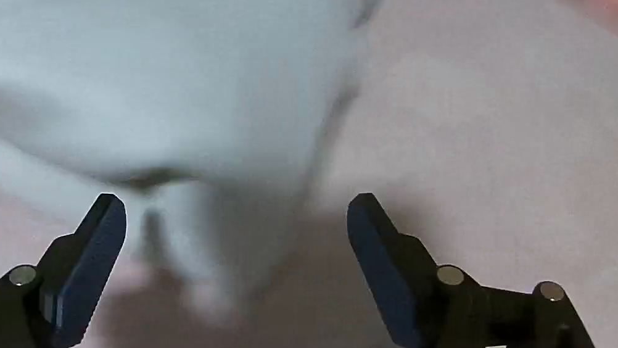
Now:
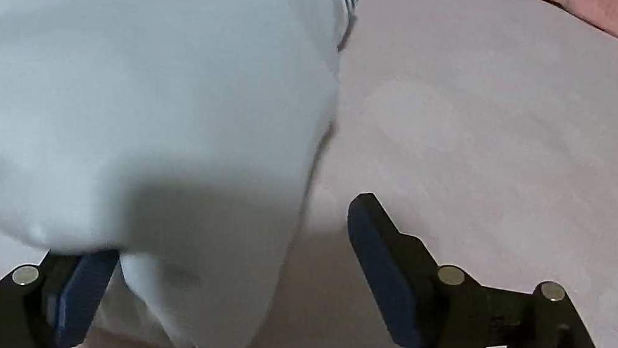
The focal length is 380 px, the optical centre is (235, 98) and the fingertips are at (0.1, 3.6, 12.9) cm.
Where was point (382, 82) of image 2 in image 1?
[400, 58]
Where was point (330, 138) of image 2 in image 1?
[348, 107]
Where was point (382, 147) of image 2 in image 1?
[395, 118]
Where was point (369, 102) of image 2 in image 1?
[387, 75]
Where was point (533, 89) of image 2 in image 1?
[547, 71]
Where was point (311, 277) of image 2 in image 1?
[318, 234]
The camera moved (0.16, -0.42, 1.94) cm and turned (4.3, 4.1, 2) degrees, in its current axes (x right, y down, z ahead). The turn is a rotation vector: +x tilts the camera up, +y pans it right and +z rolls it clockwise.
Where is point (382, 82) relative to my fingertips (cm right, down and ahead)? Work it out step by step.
Match in image 1: (400, 58)
Lens distortion: too large to triangulate
Estimated depth ~ 22.9 cm
Right of the camera ~ 9.3 cm
Down from the camera ~ -1.0 cm
From the fingertips = (right, down, depth) - fingertips = (9.3, -1.0, 22.9) - (0.1, 3.6, 12.9) = (9.2, -4.6, 10.0) cm
Between the fingers? no
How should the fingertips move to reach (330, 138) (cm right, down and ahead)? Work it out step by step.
Match in image 1: (348, 107)
Lens distortion: too large to triangulate
Estimated depth ~ 19.2 cm
Right of the camera = (x - centre x) * depth / focal length = (330 - 235) * 19.2 / 380 = 4.8 cm
Down from the camera = (y - centre y) * depth / focal length = (138 - 98) * 19.2 / 380 = 2.0 cm
From the fingertips = (right, down, depth) - fingertips = (4.8, 2.0, 19.2) - (0.1, 3.6, 12.9) = (4.7, -1.6, 6.3) cm
Between the fingers? no
